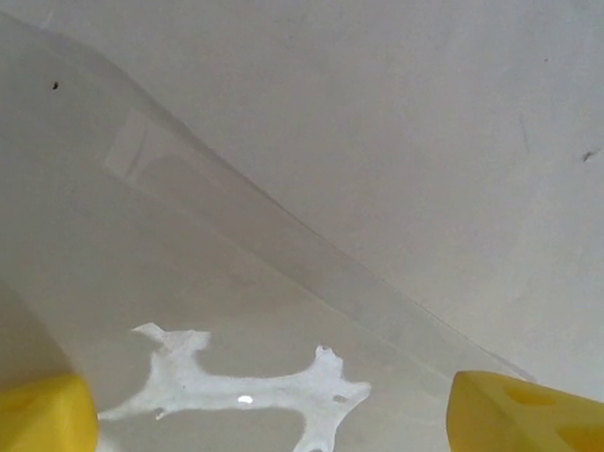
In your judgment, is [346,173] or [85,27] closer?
[85,27]

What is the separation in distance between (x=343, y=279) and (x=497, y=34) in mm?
58

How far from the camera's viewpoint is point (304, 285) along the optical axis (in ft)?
0.346

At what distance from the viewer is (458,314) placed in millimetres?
126

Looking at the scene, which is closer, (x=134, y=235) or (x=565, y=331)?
(x=134, y=235)

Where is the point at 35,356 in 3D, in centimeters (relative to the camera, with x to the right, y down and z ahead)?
(-4.3, 2.1, 8.6)

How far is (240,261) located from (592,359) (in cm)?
10.9

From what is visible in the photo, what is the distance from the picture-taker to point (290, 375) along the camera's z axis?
11.0 centimetres

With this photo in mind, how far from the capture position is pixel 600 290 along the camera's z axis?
0.148 metres

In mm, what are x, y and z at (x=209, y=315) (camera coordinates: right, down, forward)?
(-17, 16, 98)

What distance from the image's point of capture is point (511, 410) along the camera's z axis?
7.8 cm

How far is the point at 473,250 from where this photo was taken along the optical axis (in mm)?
123

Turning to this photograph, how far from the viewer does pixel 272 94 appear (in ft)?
0.302

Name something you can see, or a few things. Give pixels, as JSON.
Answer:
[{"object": "clear plastic film", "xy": [230, 322]}]

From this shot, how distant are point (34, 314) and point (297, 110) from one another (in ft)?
0.180

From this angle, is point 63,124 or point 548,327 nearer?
point 63,124

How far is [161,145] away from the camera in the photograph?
0.086 meters
